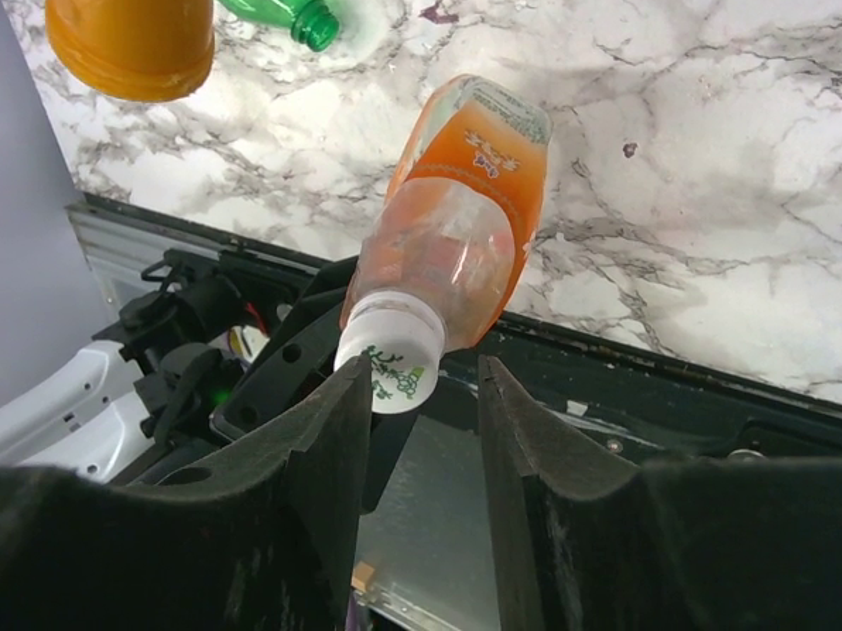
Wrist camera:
Operator: Which would a tape measure from the camera show a bigger reading for, the white cap located at (399,331) or the orange bottle located at (127,16)?
Robot: The white cap
Operator: If the orange bottle located at (127,16) started tipping sideways toward the white cap located at (399,331), which side of the orange bottle located at (127,16), right or left as the camera sees it, would need a brace?
Robot: Right
Operator: Making a collage where they overlap and the real depth order is kept, which of the white cap located at (399,331) or the orange bottle located at (127,16) goes in front?
Robot: The orange bottle
Operator: A bar sliding in from the right side of the image would reach which one last, the orange bottle located at (127,16) or the white cap located at (399,331)?
Robot: The orange bottle
Operator: Sweeping a ruler's edge bottom-to-top across the picture, which object does it meet first, the white cap located at (399,331) or the orange bottle located at (127,16)?
Robot: The white cap
